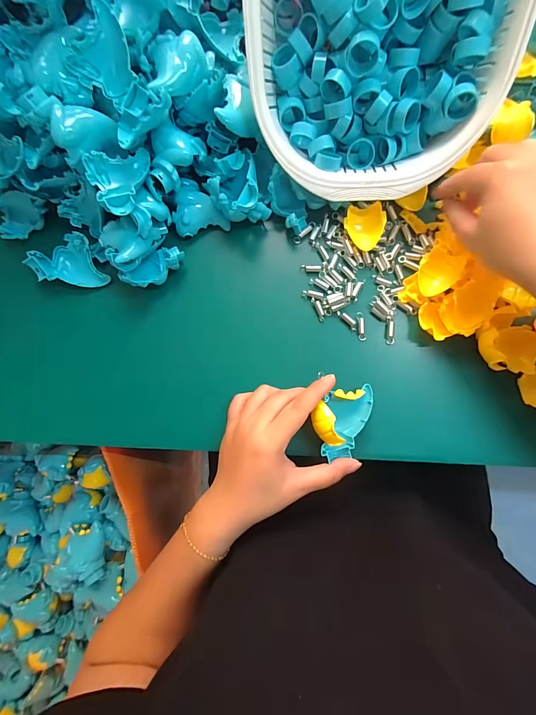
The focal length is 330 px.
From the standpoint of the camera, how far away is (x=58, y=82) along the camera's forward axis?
0.281 meters

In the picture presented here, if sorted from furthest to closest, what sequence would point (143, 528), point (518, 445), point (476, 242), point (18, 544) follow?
1. point (18, 544)
2. point (143, 528)
3. point (518, 445)
4. point (476, 242)

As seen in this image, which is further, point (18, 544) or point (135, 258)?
point (18, 544)

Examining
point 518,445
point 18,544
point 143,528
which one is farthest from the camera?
point 18,544

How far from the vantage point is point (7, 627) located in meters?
0.587

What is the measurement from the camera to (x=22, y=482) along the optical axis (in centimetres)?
59.8

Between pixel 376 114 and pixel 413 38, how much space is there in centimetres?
5.9

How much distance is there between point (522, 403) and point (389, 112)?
29.8 centimetres

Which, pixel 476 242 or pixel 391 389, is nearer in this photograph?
pixel 476 242

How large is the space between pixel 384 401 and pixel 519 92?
0.330 meters

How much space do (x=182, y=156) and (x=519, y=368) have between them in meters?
0.378

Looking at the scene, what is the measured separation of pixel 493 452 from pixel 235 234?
0.343 metres

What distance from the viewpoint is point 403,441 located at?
339 mm

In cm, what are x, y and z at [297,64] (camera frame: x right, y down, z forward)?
(2.6, -25.9, 29.1)

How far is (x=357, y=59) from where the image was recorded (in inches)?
11.23

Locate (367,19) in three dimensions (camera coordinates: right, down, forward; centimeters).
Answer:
(7.8, -26.6, 25.9)

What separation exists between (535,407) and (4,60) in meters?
0.568

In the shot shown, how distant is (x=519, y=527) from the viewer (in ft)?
3.513

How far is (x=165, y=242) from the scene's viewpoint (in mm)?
358

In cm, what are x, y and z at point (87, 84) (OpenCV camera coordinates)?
(-15.9, -24.0, 29.0)

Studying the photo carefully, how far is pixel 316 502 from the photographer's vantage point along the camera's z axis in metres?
0.339

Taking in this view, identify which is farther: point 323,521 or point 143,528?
point 143,528

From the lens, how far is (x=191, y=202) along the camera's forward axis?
350 mm
